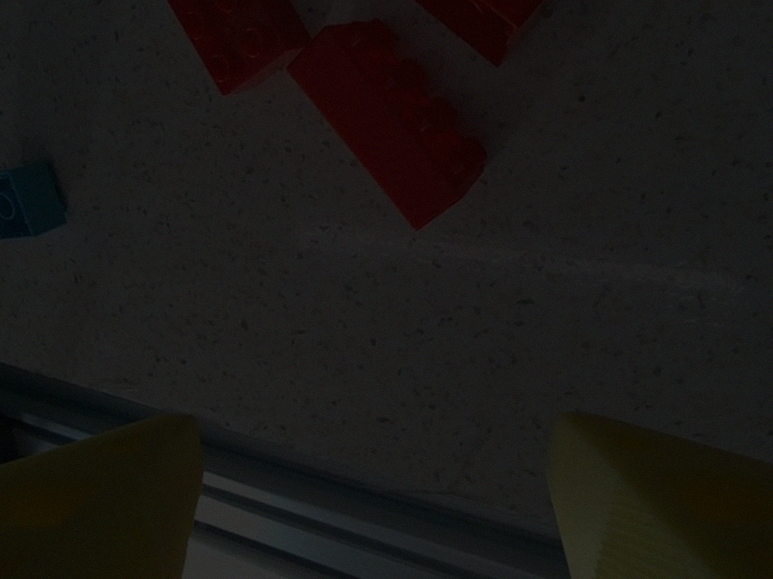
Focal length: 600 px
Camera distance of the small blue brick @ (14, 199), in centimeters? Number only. 26.5
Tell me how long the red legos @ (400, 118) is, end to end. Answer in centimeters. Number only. 6.2
